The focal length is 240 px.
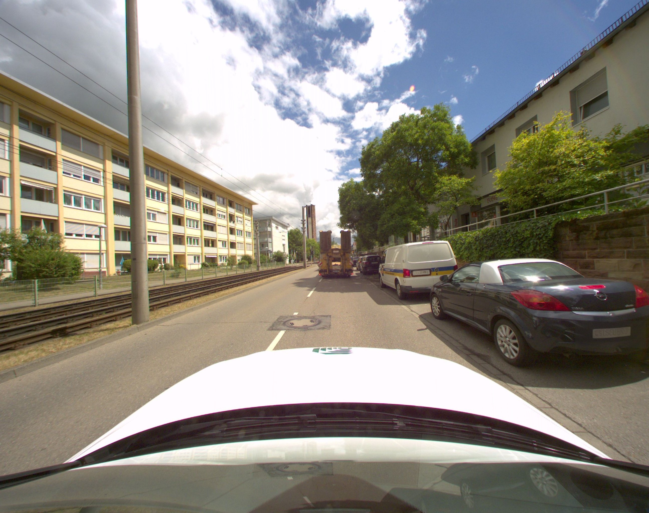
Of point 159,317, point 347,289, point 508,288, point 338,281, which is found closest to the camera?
point 508,288

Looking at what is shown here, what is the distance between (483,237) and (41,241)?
2457 centimetres

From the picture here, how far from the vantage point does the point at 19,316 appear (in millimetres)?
8641

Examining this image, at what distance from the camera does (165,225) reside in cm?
3099

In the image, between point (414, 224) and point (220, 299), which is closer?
point (220, 299)

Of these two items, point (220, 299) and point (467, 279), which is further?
point (220, 299)

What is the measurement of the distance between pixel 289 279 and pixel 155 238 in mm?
21564

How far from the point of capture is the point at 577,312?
2.84m

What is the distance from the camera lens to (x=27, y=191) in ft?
67.2

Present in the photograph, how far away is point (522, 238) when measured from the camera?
607cm

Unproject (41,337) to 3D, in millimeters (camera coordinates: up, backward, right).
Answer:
(-1842, -5541, -6565)

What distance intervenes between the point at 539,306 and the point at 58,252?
855 inches

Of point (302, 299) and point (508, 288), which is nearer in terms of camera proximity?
point (508, 288)

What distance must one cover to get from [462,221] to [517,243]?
1259 cm

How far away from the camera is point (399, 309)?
695 centimetres

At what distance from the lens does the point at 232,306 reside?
7.97 meters

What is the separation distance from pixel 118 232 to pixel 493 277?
111ft

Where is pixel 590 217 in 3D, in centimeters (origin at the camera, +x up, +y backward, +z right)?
(69, -454, 489)

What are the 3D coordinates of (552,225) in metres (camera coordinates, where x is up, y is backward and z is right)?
(0.64, -5.27, 4.85)

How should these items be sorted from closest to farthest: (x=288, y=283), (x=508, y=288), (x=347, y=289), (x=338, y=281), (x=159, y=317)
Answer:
(x=508, y=288) → (x=159, y=317) → (x=347, y=289) → (x=288, y=283) → (x=338, y=281)

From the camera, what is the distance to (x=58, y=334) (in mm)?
5897

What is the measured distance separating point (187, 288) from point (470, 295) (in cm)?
1651

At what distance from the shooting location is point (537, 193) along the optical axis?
6.65 metres
